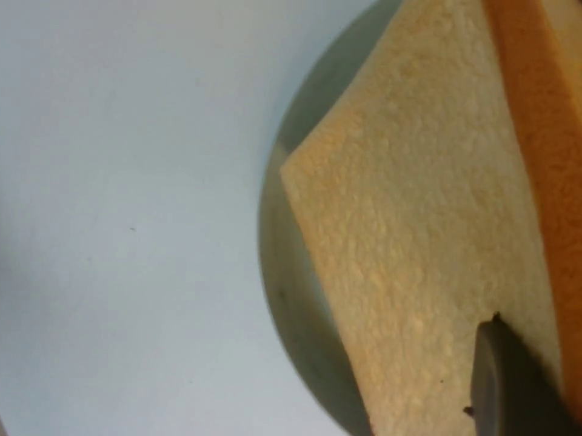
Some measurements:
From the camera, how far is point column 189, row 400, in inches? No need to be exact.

11 in

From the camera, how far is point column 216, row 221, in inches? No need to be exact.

11 in

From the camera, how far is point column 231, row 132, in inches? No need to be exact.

11 in

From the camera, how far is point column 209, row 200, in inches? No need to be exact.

11 in

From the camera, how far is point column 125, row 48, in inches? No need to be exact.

13 in

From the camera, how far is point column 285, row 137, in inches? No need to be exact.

9 in

